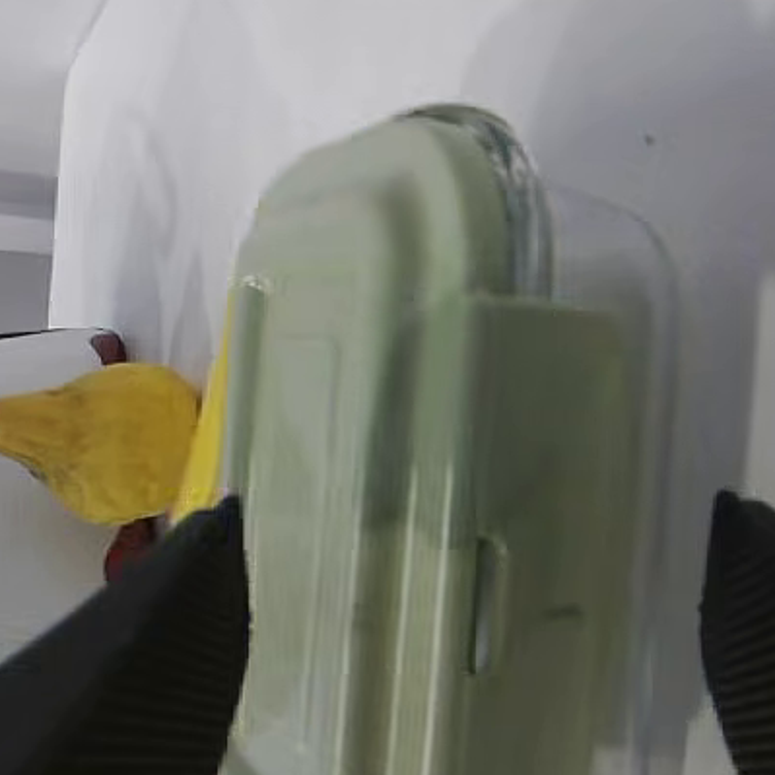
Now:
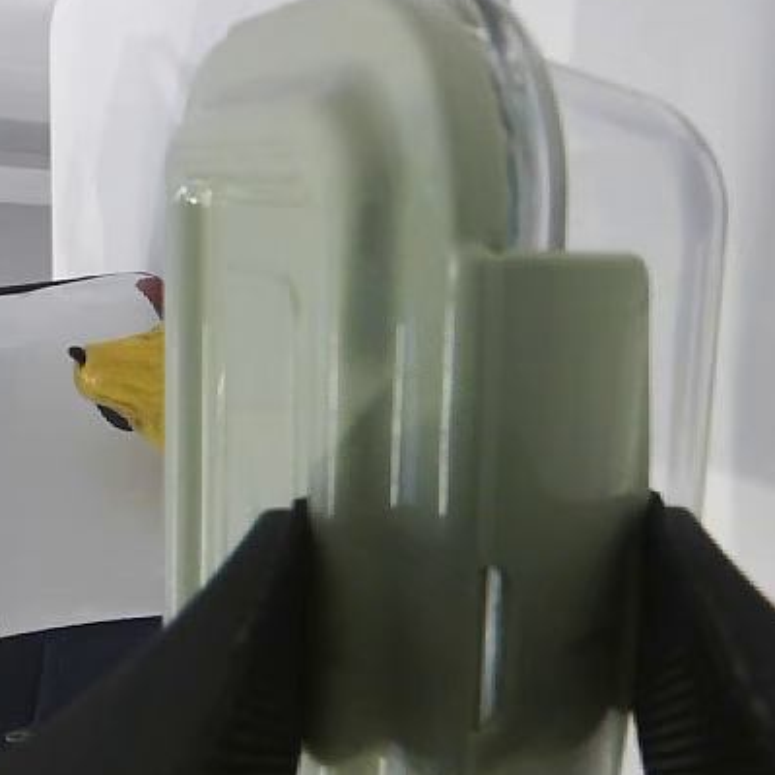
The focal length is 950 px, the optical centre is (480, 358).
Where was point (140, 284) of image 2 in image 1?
[94, 340]
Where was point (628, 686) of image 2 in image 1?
on the gripper
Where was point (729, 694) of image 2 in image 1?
on the gripper
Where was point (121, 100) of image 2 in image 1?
[107, 159]
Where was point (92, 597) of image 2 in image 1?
out of view
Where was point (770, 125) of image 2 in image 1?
hidden
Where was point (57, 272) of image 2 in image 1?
[52, 321]
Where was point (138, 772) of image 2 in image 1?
on the gripper
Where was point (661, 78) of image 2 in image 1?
hidden
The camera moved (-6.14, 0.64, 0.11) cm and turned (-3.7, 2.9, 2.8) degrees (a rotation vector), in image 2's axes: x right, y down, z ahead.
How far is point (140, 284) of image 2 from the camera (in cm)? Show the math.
In image 1: (94, 340)
Lens distortion: small
Corrected for the turn = (94, 340) rotated by (3.7, -2.9, -2.8) degrees = (34, 298)
Parallax in x = 34 − 140 = -106 px
Pixels from centre = 34 − 480 = -446 px
Depth = (focal length × move right − pixels from centre × move ahead) ÷ parallax = (950 × (-6.14) − (-446) × 0.11) ÷ (-106) = (-5833 − (-49.06)) ÷ (-106) = -5783.94 ÷ (-106) = 54.6 cm
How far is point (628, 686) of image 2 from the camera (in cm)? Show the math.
In image 1: it moves with the camera, so can't triangulate
Depth ≈ 10.8 cm
